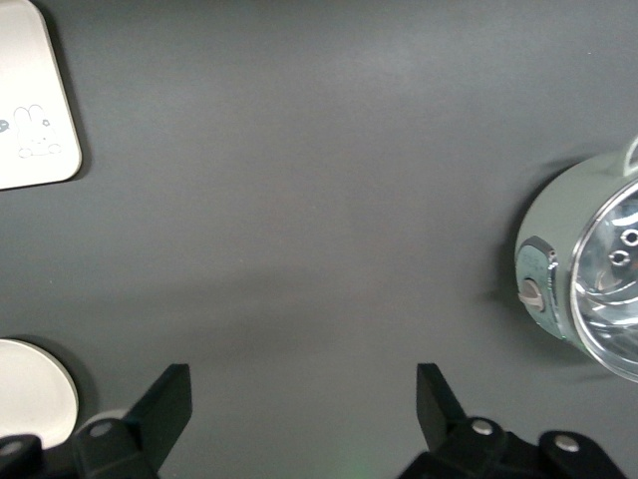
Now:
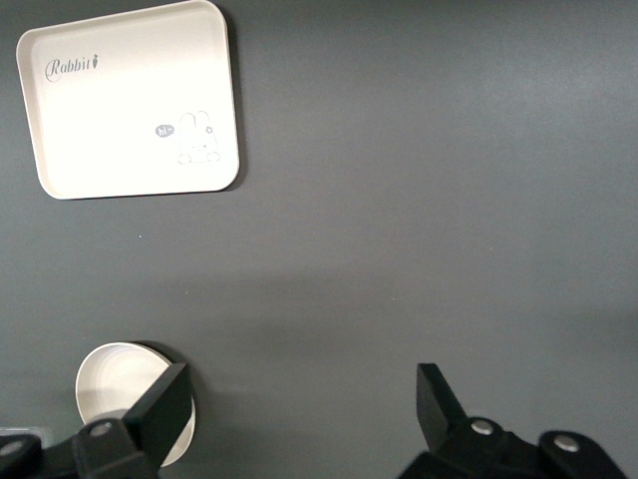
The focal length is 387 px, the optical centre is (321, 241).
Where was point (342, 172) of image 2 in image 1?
[179, 153]
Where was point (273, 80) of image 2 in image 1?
[102, 72]
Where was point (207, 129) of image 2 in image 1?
[44, 122]
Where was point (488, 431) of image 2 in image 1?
on the gripper
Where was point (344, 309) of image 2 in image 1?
[200, 277]
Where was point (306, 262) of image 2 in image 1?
[160, 239]
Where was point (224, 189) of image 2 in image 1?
[71, 178]
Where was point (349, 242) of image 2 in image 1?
[195, 216]
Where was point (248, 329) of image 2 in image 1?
[116, 308]
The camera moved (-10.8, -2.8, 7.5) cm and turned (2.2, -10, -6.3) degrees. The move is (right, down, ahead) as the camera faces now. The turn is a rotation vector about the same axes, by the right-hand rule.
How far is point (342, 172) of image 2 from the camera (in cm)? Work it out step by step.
In image 1: (179, 153)
Lens distortion: small
Corrected for the turn = (179, 153) rotated by (-2.2, 10, 6.3) degrees = (261, 161)
Parallax in x = 261 - 342 = -81 px
Pixels from centre = 261 - 321 = -60 px
Depth = (focal length × move right - pixels from centre × move ahead) / parallax = (387 × (-10.8) - (-60) × 7.5) / (-81) = (-4179.6 - (-450)) / (-81) = -3729.6 / (-81) = 46.0 cm
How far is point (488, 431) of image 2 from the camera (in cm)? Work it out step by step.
In image 1: it moves with the camera, so can't triangulate
Depth ≈ 10.1 cm
